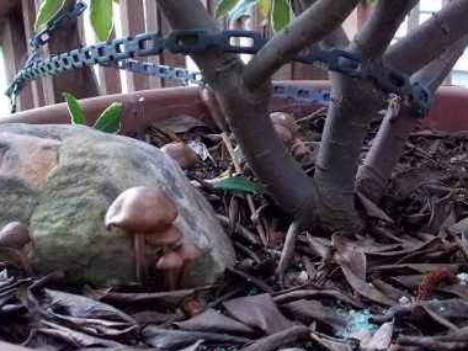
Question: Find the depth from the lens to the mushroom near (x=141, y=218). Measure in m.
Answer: approximately 0.547 metres

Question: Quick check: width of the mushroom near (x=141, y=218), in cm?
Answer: approximately 3.7 centimetres

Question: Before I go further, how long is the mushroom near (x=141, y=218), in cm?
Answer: approximately 5.4 centimetres

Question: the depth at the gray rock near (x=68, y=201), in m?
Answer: approximately 0.598 metres

